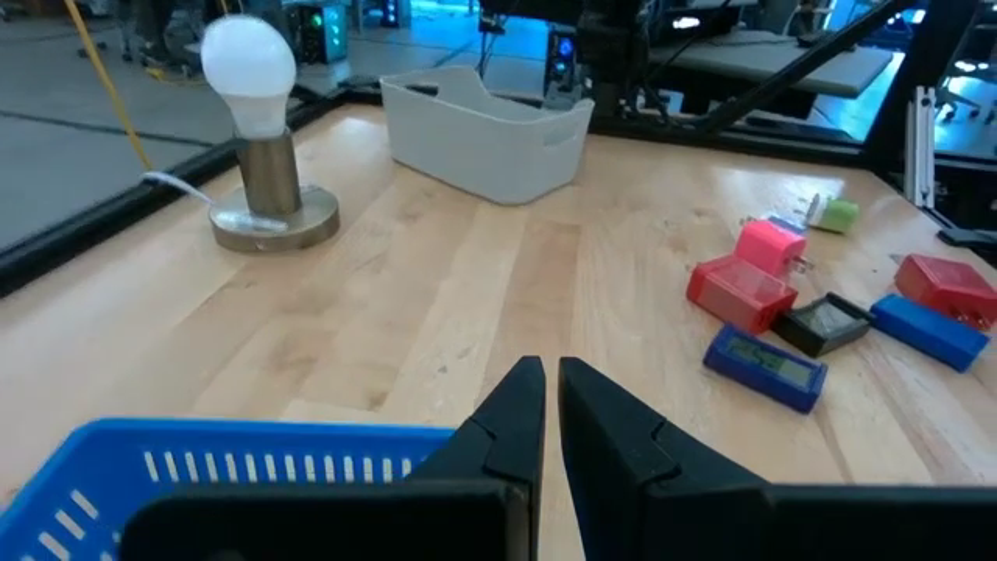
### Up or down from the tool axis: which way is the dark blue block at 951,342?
Down.

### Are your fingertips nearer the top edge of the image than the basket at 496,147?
No.

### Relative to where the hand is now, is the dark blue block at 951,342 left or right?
Right.

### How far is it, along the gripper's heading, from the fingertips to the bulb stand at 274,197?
11.5 inches.

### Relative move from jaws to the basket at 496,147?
Left: 0.7 inches, up: 0.7 inches and forward: 14.7 inches.

